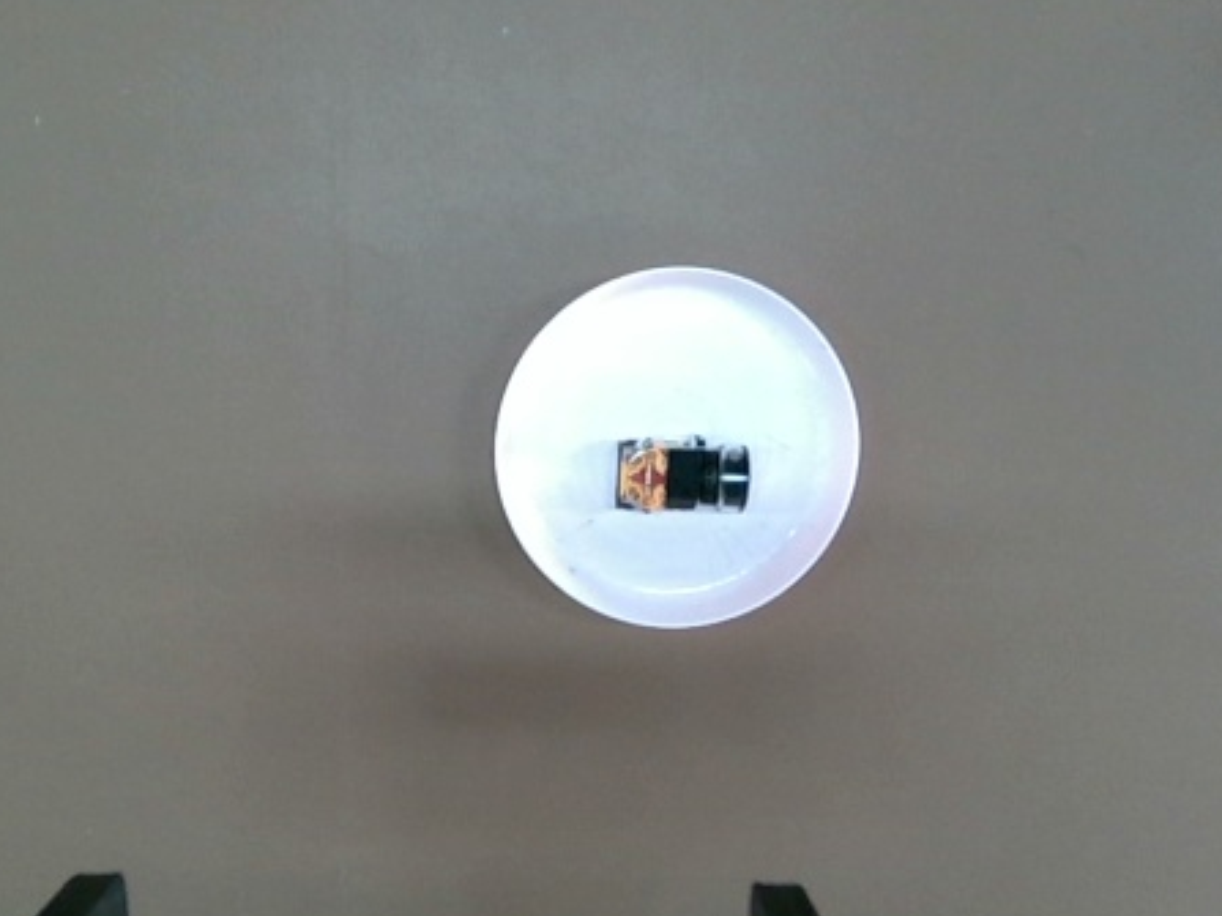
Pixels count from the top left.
Input: How wide should I open the fingers to get around the plate? (Unit: cm) A rough figure will do.
Output: about 19 centimeters
Input: Camera distance of the plate? (Unit: cm) A rough figure will do.
Output: about 54 centimeters
